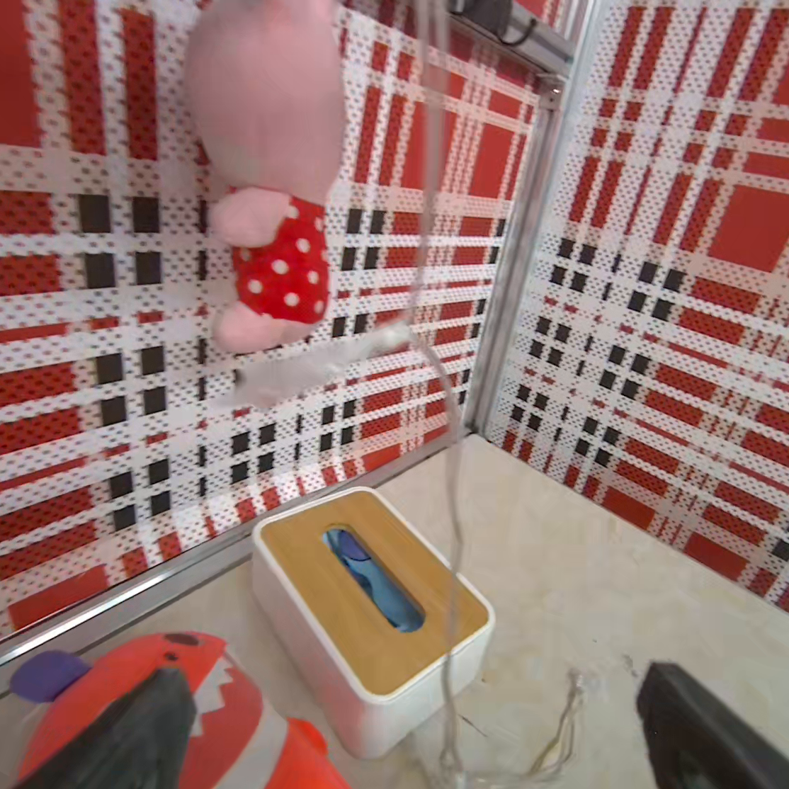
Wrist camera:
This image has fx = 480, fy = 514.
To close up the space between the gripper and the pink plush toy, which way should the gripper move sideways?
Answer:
Left
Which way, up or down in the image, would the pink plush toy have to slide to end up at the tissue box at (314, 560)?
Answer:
Down
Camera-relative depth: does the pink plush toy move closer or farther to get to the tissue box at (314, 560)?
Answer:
Farther
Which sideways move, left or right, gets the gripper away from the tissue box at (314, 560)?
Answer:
Right
